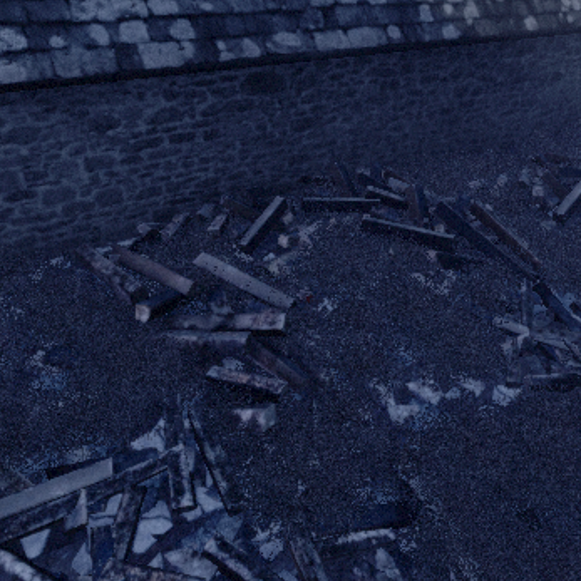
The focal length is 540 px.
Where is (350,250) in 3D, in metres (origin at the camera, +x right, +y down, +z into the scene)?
(1.00, -0.66, 8.46)

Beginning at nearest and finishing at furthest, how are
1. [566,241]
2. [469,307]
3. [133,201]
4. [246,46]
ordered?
[246,46] < [469,307] < [133,201] < [566,241]

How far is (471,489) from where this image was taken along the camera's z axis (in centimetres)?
587

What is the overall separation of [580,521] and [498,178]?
6.43 metres

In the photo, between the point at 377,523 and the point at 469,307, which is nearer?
the point at 377,523

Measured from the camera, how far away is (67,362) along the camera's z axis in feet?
22.8

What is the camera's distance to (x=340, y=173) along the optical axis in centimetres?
931

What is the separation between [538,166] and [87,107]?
8.45m

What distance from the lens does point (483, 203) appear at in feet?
31.2

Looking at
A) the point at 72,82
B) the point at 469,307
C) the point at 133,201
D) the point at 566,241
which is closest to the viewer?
the point at 72,82

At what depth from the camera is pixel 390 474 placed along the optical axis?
19.2 feet

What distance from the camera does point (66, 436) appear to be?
6096mm

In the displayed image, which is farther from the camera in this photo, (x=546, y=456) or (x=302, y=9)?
(x=302, y=9)

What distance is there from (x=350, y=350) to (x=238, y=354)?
57.8 inches

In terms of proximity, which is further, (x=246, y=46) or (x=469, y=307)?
(x=469, y=307)

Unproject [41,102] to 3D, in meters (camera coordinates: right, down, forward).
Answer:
(-2.92, -2.26, 6.64)

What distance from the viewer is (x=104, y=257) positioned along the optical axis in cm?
829

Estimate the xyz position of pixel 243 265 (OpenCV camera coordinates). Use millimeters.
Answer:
(-663, -416, 8315)

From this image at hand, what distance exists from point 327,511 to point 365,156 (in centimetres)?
635

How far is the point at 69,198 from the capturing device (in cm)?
768

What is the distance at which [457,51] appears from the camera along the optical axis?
29.3ft

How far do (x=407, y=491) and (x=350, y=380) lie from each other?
5.09 ft

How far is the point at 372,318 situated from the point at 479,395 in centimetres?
173
